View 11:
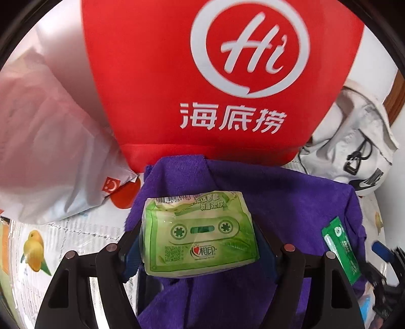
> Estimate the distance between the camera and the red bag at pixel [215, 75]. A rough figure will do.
approx. 9 cm
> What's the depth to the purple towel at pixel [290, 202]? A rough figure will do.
approx. 18 cm
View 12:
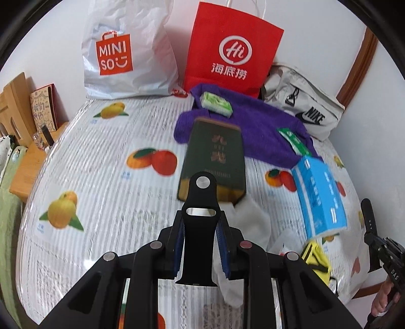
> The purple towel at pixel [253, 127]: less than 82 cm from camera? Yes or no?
yes
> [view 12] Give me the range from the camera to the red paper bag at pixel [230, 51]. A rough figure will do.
approx. 29 cm
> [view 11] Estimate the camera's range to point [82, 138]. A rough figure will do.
approx. 11 cm
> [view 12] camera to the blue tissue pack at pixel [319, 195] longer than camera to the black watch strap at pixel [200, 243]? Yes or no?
yes
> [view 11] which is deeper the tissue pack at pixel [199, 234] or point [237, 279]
point [237, 279]
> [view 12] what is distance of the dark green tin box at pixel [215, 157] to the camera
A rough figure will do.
approx. 19 cm
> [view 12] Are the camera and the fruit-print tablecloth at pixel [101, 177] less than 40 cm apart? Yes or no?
yes
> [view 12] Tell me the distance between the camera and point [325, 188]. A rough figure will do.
approx. 22 cm
